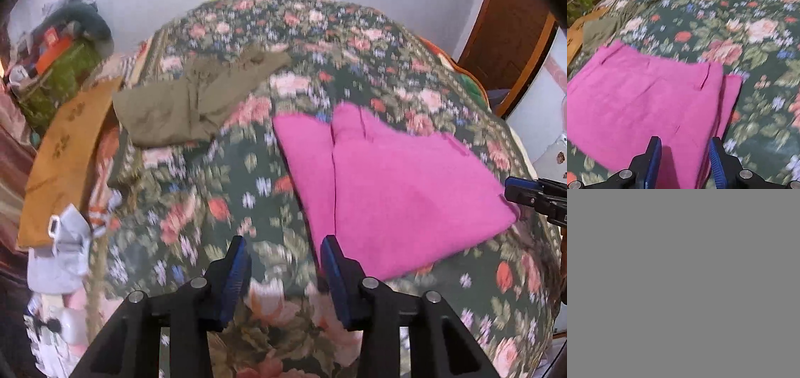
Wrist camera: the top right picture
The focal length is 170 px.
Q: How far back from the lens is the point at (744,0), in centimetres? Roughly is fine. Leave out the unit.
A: 33
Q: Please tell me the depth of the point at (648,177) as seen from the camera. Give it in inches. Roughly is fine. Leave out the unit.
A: 3
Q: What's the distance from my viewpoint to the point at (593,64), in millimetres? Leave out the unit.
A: 247
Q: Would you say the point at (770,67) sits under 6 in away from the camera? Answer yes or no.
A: No.
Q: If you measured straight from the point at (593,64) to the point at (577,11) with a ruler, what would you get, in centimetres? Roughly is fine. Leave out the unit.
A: 164
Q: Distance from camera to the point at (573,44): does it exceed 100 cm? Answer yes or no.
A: No.
